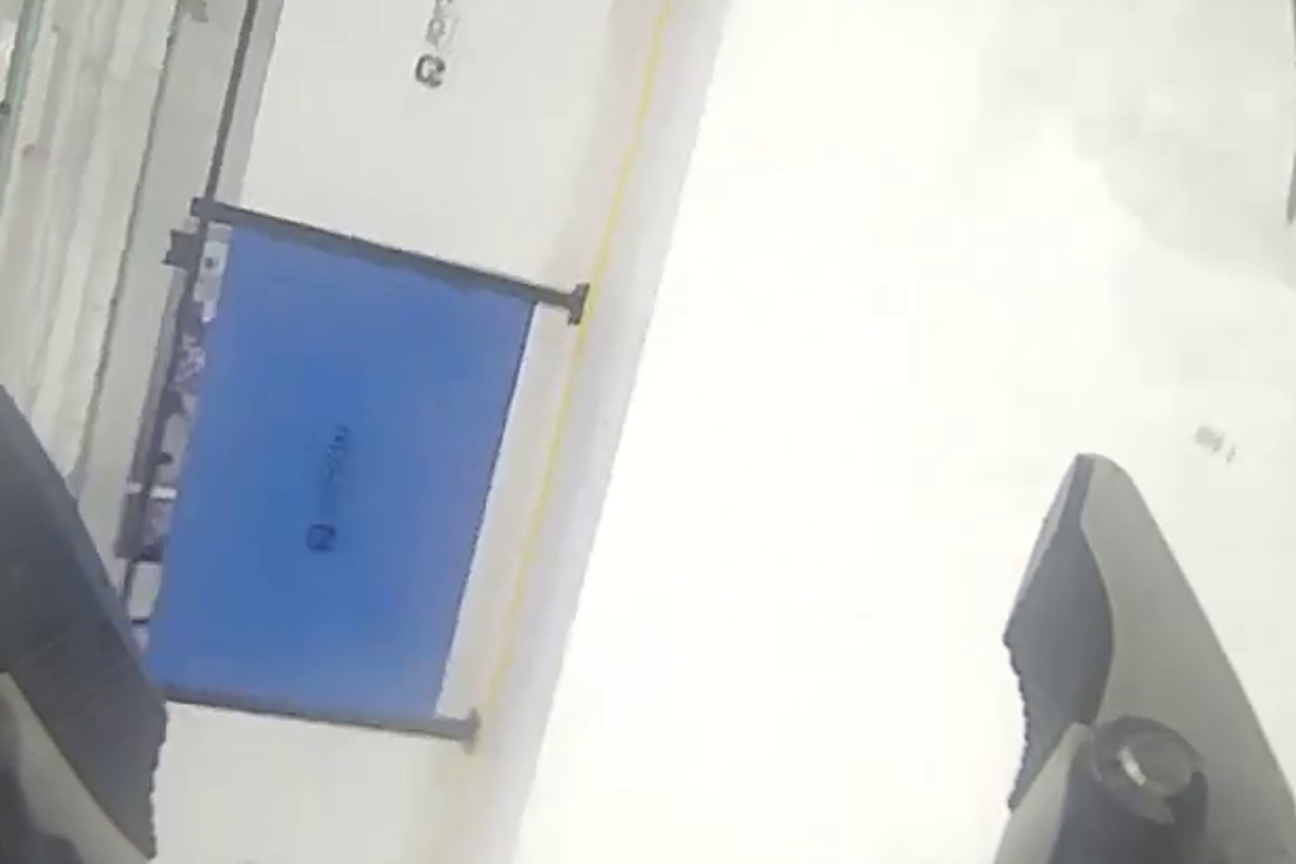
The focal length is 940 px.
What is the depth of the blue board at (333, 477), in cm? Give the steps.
Actual size ~ 139.7 cm
Opposite edges: (279, 707), (385, 259)
Size in the image = sqrt((385 - 279)**2 + (707 - 259)**2) = 460 px
Distance from the camera = focal length * actual size / size in the image = 940 * 139.7 / 460 = 285.5 cm
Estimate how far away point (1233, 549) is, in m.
0.206
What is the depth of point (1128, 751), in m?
0.082
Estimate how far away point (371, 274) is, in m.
2.697
